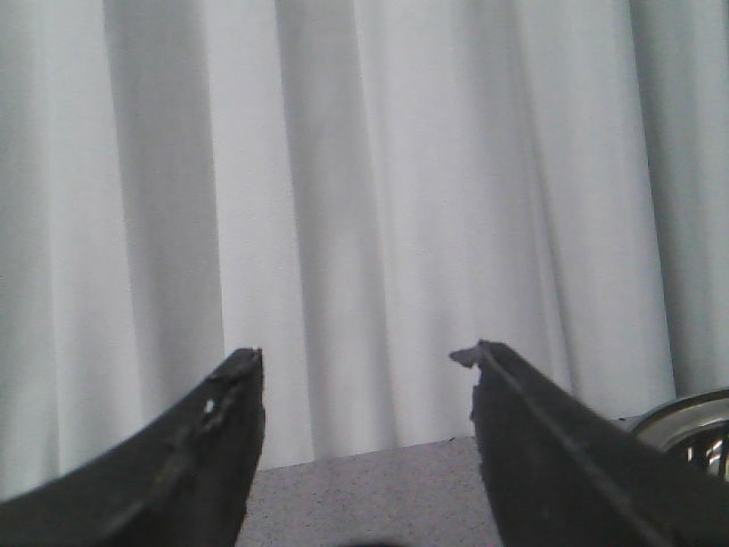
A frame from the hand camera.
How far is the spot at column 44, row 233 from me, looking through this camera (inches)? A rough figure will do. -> 24
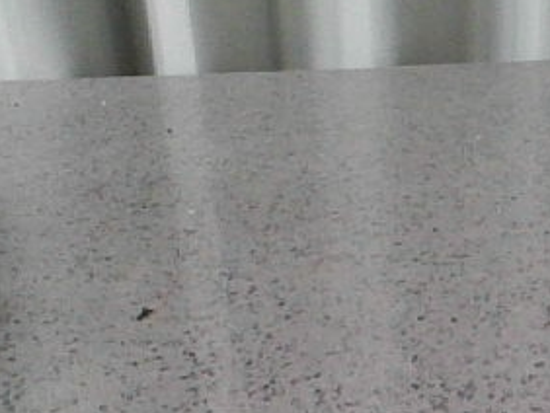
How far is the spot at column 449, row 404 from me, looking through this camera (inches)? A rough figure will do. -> 11
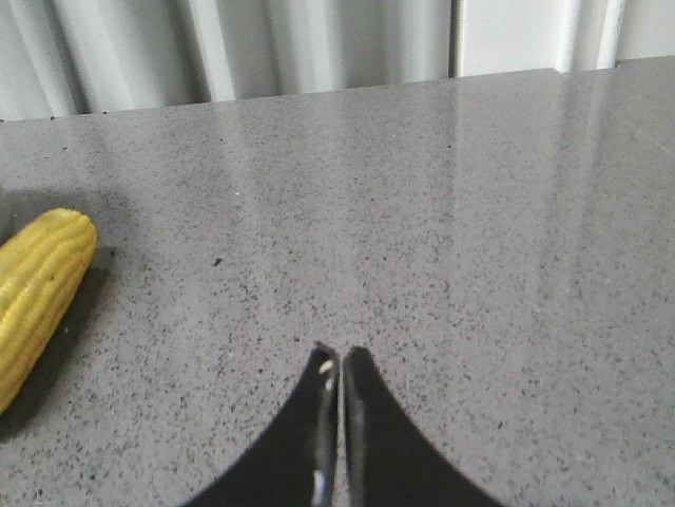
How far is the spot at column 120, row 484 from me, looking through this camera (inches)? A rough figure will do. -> 8
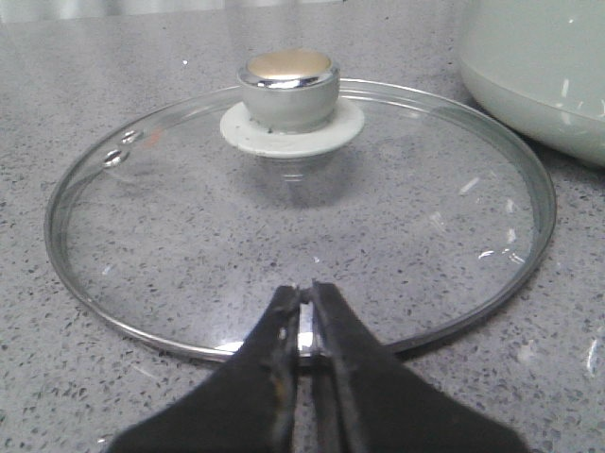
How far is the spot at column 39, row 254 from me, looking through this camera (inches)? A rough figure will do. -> 8
